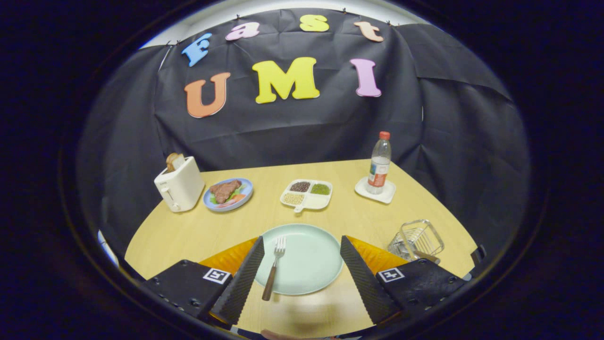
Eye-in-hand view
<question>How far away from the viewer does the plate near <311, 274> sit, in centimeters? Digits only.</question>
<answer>23.7</answer>
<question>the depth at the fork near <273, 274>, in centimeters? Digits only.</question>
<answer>21.8</answer>
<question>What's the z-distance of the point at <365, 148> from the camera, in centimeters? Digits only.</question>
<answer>88.4</answer>
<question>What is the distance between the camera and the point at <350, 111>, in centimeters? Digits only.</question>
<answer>77.2</answer>
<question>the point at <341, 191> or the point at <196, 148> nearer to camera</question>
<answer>point at <341, 191></answer>
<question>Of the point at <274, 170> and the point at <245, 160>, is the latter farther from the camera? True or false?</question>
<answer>true</answer>
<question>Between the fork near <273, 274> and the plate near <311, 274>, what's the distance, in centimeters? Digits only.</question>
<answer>7.4</answer>
